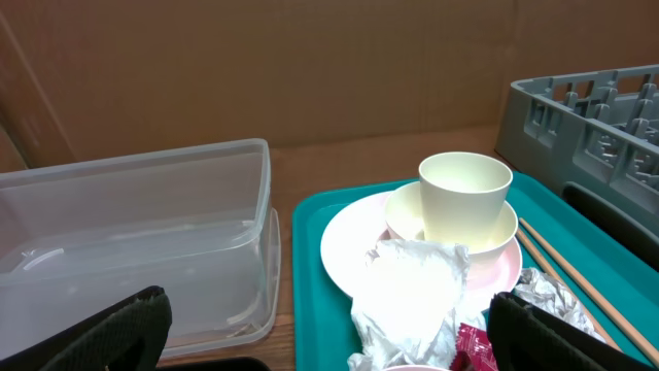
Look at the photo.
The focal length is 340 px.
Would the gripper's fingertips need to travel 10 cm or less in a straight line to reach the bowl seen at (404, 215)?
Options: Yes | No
No
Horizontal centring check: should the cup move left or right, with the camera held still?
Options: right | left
left
